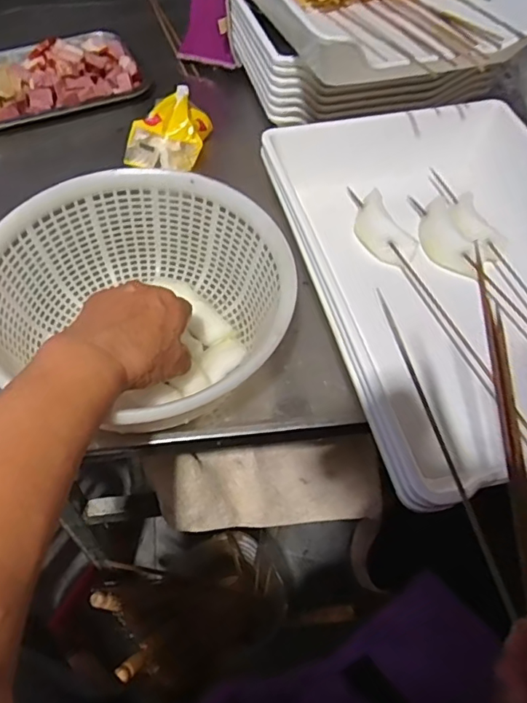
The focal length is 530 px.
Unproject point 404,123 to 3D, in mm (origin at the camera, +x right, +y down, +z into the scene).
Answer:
(142, -233, 567)

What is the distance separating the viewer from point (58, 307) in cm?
47.3

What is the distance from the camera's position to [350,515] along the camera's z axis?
614 mm

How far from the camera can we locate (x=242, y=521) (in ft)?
1.944

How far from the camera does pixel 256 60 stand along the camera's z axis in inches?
23.25

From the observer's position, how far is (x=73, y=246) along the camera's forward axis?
0.471 m

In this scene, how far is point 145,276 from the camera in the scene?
1.681 feet

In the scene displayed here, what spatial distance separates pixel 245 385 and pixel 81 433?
8.76 inches

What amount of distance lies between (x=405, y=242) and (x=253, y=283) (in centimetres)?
15.2

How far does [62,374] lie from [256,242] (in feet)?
0.717

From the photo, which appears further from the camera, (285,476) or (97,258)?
(285,476)

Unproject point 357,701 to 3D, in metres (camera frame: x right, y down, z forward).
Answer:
(0.077, 0.292, 0.440)

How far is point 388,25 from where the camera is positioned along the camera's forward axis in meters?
0.556

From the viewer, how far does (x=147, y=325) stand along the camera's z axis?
1.140 ft

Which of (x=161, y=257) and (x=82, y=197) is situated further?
(x=161, y=257)

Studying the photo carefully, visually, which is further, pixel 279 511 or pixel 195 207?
pixel 279 511

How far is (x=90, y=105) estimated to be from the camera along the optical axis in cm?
68.2

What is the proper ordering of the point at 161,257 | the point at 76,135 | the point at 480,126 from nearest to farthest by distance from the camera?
the point at 161,257, the point at 480,126, the point at 76,135

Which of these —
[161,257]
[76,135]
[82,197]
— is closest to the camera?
[82,197]

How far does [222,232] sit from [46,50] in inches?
16.93

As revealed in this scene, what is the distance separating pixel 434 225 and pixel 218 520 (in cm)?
37.5

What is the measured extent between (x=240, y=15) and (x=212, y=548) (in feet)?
2.371

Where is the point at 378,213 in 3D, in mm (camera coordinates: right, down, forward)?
(108, -131, 523)
